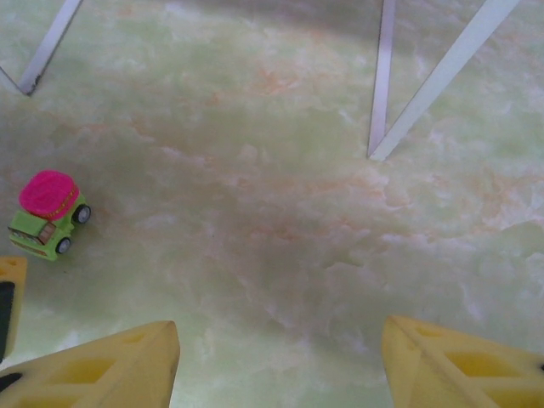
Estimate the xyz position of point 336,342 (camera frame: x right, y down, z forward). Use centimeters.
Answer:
(4.1, 9.1, 21.6)

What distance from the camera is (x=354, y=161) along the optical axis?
264 mm

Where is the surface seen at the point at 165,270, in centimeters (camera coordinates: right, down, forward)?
(-7.3, 4.4, 22.2)

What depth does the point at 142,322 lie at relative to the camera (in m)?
0.210

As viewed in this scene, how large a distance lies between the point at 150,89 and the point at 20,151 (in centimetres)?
10.6

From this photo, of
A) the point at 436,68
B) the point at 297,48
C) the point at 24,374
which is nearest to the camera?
the point at 24,374

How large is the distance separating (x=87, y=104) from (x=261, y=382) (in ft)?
0.794

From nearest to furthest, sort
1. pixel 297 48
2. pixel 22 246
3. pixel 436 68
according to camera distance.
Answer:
1. pixel 436 68
2. pixel 22 246
3. pixel 297 48

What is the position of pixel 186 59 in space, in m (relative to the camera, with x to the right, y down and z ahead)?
(-0.075, -0.125, 0.282)

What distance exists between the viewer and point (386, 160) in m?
0.266

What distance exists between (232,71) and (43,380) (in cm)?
26.4

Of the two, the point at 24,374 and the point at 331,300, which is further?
the point at 331,300

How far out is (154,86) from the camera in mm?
270

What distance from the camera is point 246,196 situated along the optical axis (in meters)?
0.245

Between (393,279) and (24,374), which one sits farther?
(393,279)

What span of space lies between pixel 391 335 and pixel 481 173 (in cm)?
23.9

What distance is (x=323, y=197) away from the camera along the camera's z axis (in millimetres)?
251

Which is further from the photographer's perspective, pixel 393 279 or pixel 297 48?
pixel 297 48

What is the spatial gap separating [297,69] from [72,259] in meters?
0.231

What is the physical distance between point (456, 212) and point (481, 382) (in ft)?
0.740

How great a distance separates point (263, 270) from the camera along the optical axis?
22.8cm

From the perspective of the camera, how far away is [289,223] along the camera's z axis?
241 mm

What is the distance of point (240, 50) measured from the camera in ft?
0.954
